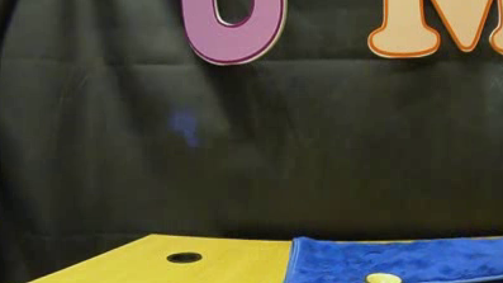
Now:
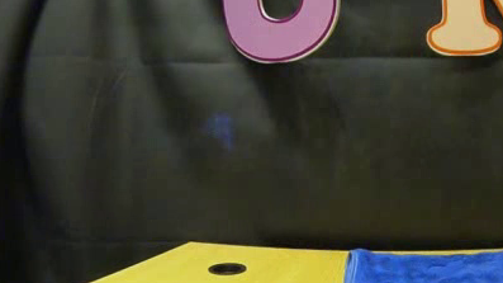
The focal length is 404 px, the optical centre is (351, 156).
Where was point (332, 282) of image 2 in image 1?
[278, 268]
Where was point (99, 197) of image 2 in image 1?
[66, 193]
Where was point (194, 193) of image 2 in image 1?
[154, 188]
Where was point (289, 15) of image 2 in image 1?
[241, 20]
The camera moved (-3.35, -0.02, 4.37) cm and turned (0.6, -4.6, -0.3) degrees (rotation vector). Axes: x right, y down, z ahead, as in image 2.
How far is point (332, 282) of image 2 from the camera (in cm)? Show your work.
Match in image 1: (278, 268)
Lens distortion: too large to triangulate
Depth by eye ≈ 48.1 cm
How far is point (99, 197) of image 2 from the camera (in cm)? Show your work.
Match in image 1: (66, 193)
Lens distortion: too large to triangulate
Depth by eye ≈ 59.5 cm
